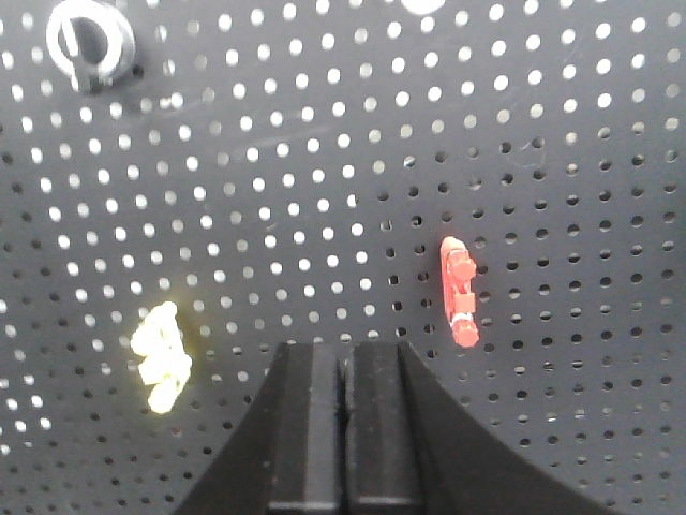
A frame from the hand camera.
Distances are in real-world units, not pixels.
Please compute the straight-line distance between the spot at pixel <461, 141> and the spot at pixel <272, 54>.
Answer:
10.5 cm
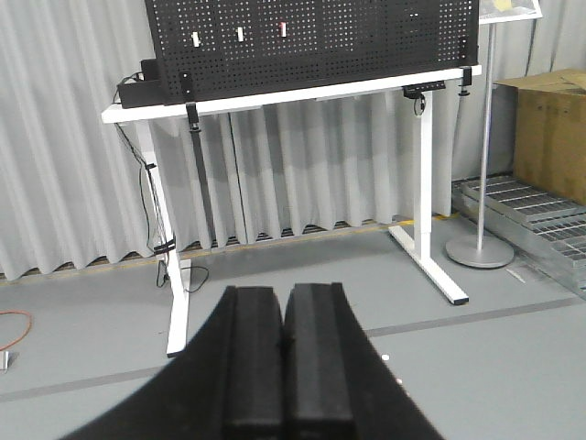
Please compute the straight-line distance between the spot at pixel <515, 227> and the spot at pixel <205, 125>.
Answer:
141.6 cm
